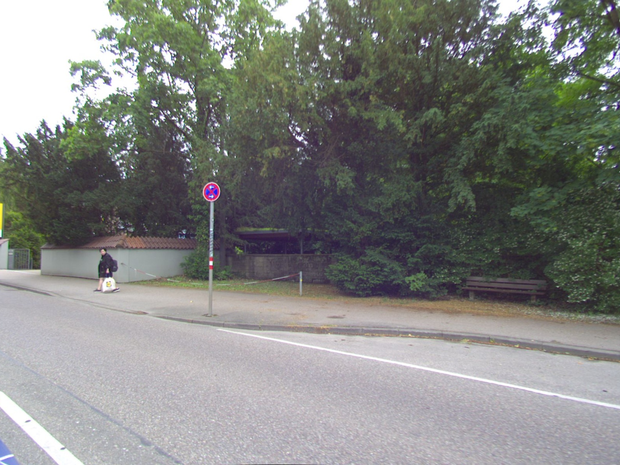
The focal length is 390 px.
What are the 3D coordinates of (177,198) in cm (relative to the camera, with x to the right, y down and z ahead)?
(-735, -185, 2092)

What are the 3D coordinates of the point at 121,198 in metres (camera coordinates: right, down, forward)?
(-8.24, -1.44, 16.31)

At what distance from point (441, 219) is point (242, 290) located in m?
6.87

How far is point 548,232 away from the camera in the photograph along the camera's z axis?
1072 centimetres

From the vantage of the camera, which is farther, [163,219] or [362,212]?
[163,219]

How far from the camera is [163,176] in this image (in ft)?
69.4

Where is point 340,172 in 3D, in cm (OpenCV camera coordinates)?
(89, -174, 1164)

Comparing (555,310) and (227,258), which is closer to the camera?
(555,310)

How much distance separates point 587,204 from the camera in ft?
34.0

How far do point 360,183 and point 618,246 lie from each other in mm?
6584

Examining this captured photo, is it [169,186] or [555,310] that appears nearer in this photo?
[555,310]

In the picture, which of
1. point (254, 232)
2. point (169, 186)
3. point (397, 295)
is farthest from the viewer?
point (169, 186)

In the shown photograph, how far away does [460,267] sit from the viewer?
11736mm

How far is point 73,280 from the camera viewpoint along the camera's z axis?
56.0ft

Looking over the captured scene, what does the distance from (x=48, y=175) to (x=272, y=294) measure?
12004 mm

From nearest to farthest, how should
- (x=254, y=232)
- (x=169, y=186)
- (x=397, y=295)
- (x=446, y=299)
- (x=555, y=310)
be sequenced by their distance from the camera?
(x=555, y=310) → (x=446, y=299) → (x=397, y=295) → (x=254, y=232) → (x=169, y=186)

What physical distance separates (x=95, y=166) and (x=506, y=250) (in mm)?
16591

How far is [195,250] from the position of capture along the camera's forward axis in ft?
63.4

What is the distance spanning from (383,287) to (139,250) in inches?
422

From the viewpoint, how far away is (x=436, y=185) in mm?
12650

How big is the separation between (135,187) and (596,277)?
65.6 feet

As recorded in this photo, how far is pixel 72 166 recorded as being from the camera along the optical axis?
52.4 ft

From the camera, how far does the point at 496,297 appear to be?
11427mm
